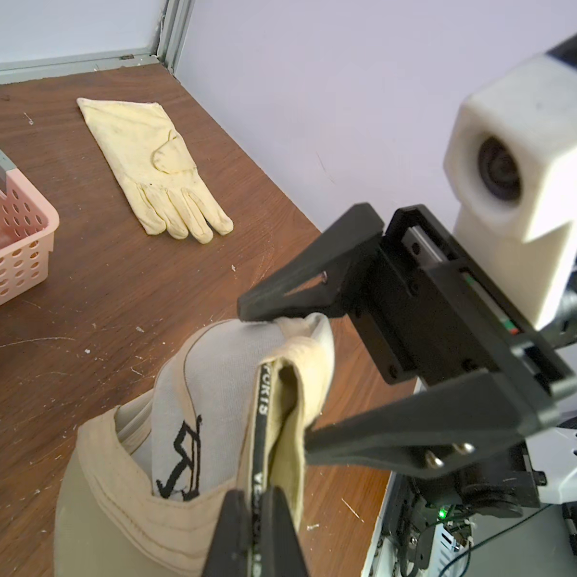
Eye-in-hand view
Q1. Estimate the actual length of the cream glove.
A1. 24.4 centimetres

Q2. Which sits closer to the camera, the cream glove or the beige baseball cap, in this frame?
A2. The beige baseball cap

